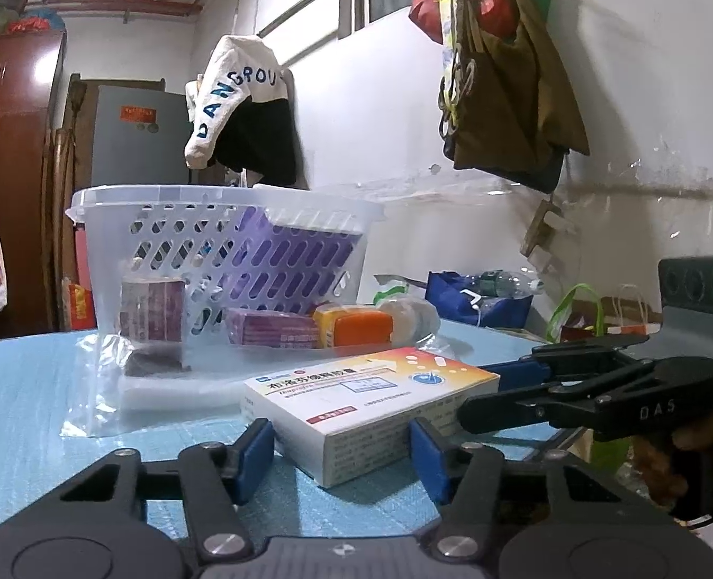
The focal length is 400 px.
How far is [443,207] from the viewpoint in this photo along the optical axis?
1.06 meters

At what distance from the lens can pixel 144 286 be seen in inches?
8.64

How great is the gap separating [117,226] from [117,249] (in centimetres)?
1.7

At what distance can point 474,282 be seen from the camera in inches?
36.31

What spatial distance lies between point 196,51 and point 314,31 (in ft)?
5.93

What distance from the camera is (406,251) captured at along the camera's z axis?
1.17 meters

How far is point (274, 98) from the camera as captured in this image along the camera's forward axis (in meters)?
1.54

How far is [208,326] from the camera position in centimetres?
29.9

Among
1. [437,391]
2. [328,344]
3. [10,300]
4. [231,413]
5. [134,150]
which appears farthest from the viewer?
[134,150]

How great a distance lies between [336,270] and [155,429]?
22.8cm

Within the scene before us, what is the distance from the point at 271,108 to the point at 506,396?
5.290ft

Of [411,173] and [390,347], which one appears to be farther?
[411,173]

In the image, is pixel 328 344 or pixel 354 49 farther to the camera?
pixel 354 49

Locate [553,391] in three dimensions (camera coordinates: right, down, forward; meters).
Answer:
(0.095, 0.046, 0.168)

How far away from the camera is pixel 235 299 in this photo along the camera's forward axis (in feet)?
1.02

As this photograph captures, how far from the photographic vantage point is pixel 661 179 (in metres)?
0.62

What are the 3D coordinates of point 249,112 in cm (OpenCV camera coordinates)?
(-40.4, -70.1, 139.6)

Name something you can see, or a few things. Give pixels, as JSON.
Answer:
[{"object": "clear perforated basket", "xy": [224, 248]}, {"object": "white wall", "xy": [658, 95]}, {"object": "clear plastic bag", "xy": [97, 396]}]
